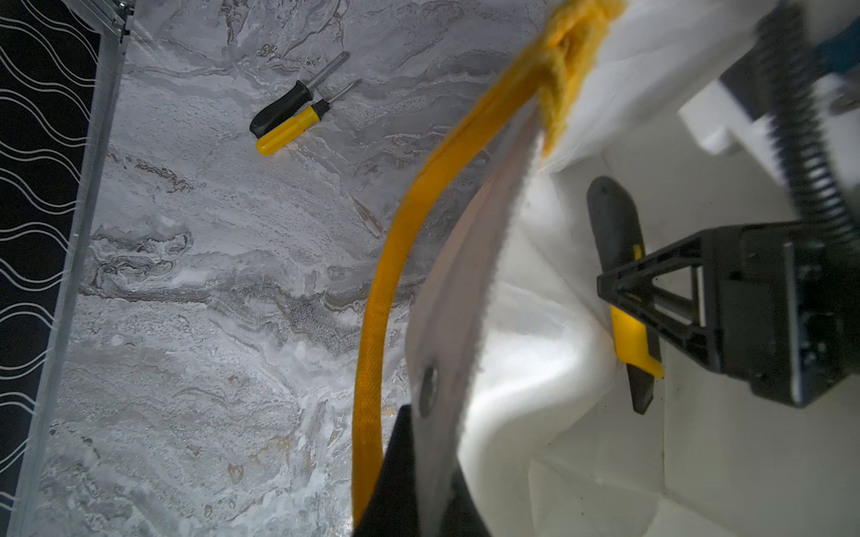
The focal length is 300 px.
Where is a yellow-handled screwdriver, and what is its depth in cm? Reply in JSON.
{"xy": [285, 133], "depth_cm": 33.0}
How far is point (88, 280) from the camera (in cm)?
30.8
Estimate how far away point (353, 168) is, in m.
0.335
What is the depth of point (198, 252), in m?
0.314
